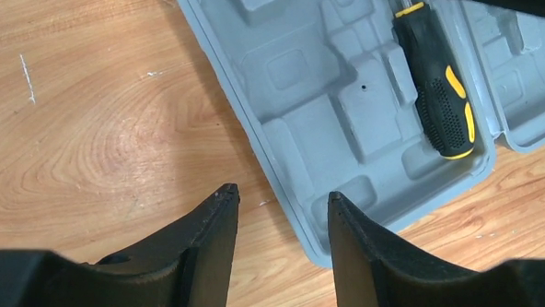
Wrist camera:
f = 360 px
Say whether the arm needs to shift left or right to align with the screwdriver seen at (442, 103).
Right
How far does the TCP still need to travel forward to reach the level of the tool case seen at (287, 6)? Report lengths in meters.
0.089m
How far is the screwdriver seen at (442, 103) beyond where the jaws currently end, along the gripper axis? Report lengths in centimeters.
5.7cm
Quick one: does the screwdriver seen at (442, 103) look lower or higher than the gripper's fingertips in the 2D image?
Higher
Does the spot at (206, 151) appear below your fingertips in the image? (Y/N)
N
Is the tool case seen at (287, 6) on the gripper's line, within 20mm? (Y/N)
N
